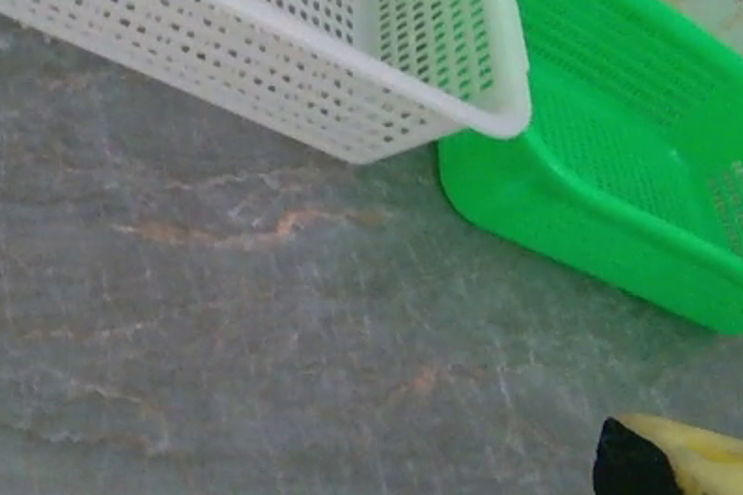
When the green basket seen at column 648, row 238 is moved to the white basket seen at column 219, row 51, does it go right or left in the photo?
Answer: left
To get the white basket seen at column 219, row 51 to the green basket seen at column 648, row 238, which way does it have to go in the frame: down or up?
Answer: down
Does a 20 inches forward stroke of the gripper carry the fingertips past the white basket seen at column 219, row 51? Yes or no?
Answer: yes
